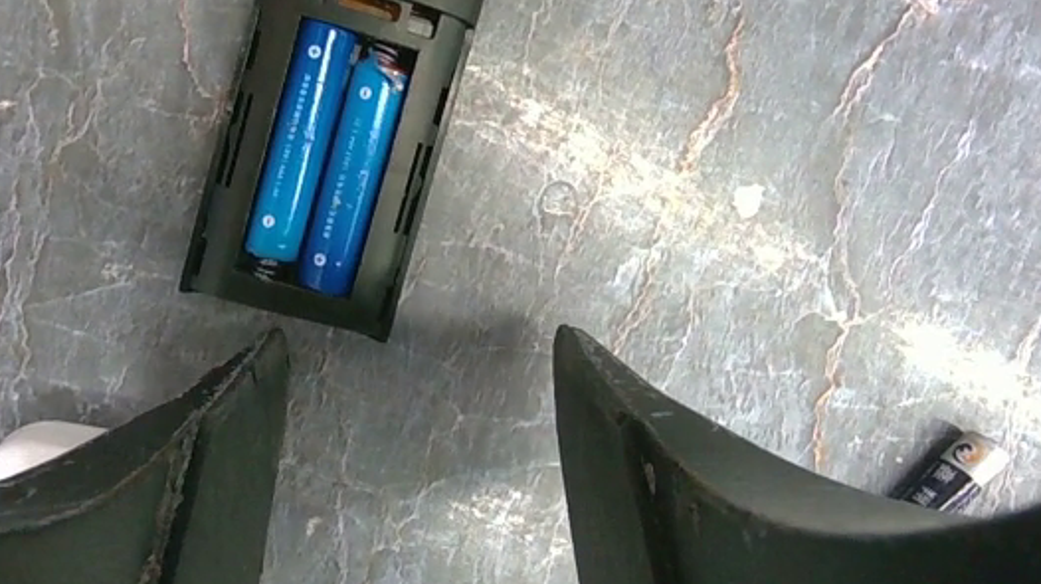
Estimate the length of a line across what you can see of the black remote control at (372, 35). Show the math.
True size ≈ 3.8 cm
Endpoints: (256, 4), (464, 60)
Size in the image = √((464 - 256)² + (60 - 4)²) = 215 px
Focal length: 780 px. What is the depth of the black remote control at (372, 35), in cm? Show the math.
Depth = focal length × true size / size in the image = 780 × 3.8 / 215 = 13.8 cm
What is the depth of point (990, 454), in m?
0.165
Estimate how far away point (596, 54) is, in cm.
15.4
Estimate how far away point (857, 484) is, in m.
0.171
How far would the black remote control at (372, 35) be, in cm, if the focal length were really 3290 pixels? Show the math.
Depth = focal length × true size / size in the image = 3290 × 3.8 / 215 = 58.1 cm
